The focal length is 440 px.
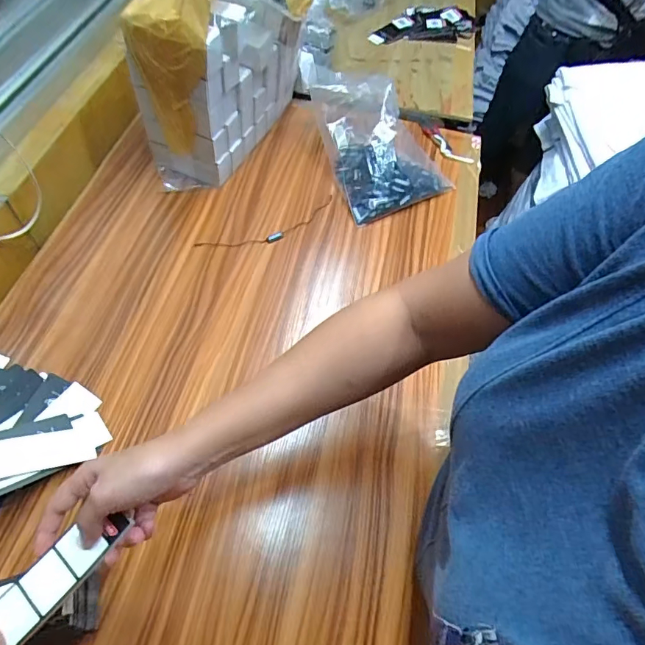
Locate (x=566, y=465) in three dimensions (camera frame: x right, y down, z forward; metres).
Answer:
(0.114, 0.068, 0.210)

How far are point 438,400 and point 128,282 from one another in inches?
17.59

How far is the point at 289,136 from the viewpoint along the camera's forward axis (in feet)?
2.592

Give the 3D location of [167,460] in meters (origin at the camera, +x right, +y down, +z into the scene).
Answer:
(-0.116, 0.103, 0.319)

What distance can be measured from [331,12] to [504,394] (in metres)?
0.899

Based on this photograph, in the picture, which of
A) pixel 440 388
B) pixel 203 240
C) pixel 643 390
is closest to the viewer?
pixel 643 390

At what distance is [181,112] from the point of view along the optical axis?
0.623 meters

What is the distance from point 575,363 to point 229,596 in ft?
1.303

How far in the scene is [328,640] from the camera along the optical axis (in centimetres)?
41.4

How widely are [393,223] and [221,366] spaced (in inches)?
14.42

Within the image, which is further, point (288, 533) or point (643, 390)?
point (288, 533)

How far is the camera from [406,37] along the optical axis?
1.038 meters

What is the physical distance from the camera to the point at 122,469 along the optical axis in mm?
317

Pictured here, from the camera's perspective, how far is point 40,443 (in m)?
0.434

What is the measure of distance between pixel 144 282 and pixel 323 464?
353 millimetres

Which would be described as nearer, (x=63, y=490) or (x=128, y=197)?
(x=63, y=490)

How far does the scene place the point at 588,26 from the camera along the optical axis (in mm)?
1246

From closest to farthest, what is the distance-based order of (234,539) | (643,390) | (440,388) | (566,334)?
(643,390), (566,334), (234,539), (440,388)

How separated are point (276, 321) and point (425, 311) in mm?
286

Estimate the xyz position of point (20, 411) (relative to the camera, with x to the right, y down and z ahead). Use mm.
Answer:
(-318, 94, 445)

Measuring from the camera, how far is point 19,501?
16.74 inches

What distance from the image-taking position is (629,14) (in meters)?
1.209

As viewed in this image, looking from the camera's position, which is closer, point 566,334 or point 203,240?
point 566,334
